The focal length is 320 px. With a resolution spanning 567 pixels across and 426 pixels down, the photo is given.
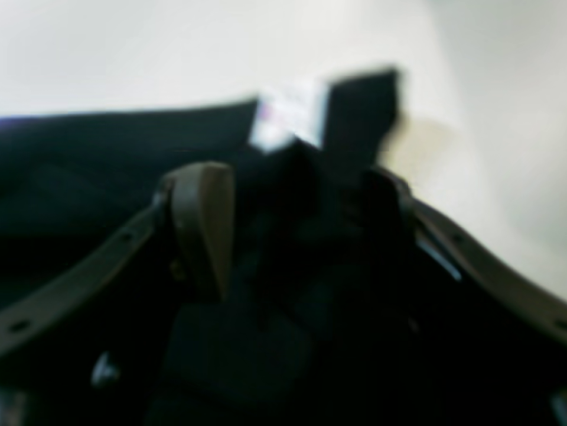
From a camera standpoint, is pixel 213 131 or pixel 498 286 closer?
pixel 498 286

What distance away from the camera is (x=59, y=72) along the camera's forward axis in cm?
23.5

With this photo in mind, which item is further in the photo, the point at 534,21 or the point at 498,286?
the point at 534,21

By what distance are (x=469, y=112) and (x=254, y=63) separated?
144 millimetres

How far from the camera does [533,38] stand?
21.3 cm

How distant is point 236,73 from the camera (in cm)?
22.2

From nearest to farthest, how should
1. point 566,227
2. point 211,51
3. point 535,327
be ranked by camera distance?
1. point 535,327
2. point 566,227
3. point 211,51

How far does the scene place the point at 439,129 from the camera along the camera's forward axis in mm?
195

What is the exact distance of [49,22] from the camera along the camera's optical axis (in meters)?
0.25

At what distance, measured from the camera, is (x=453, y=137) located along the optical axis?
192 mm

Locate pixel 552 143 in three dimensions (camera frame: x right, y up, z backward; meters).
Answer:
(0.160, 0.041, -0.186)

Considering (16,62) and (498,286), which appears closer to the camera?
(498,286)

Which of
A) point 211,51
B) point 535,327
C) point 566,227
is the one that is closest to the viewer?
point 535,327

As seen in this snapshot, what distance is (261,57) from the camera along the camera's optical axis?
22.5 cm

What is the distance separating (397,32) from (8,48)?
11.27 inches

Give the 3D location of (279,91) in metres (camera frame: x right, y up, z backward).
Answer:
(-0.003, 0.078, -0.209)

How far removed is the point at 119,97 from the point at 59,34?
0.09 metres

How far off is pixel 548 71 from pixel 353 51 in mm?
127

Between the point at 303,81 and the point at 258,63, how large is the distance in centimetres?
3.6

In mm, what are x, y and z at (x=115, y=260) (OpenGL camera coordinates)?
(-37, -11, -73)

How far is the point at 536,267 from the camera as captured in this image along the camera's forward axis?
0.529ft

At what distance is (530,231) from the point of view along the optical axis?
168mm

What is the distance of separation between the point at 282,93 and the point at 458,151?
113 millimetres
